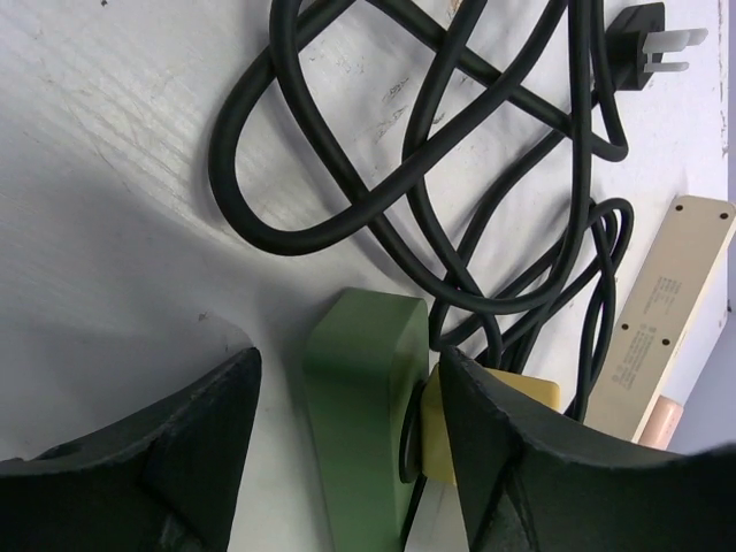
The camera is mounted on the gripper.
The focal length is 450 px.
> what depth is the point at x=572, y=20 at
About 0.155 metres
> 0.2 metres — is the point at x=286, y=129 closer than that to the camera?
Yes
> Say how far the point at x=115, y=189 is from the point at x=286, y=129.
About 0.050 metres
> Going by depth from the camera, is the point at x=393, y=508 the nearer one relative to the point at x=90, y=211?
No
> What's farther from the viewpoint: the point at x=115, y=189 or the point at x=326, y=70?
The point at x=326, y=70
